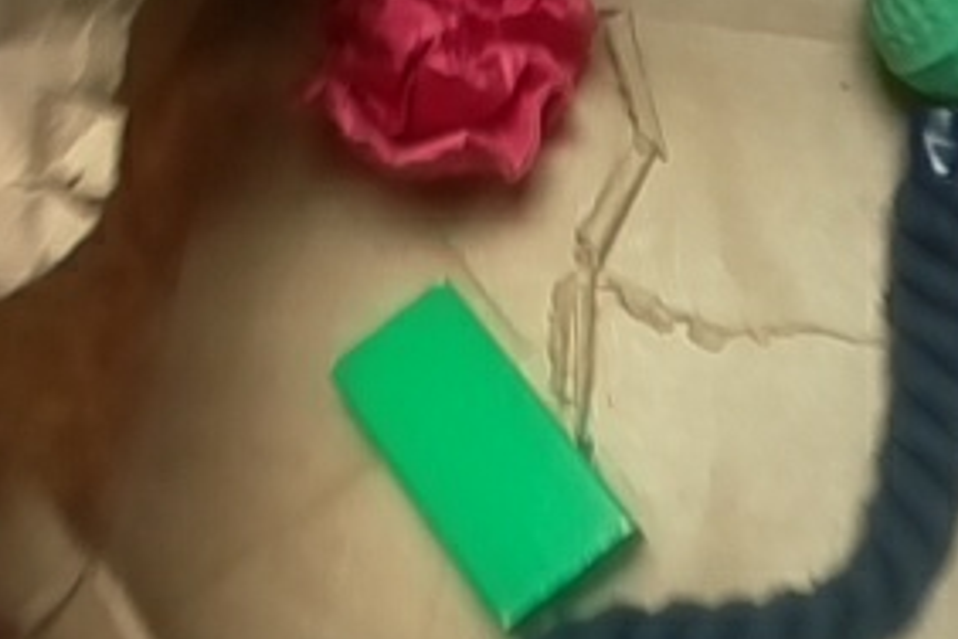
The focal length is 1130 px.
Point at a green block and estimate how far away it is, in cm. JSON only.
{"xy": [484, 453], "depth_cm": 19.7}
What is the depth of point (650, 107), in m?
0.23
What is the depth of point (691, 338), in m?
0.22
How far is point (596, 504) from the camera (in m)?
0.19
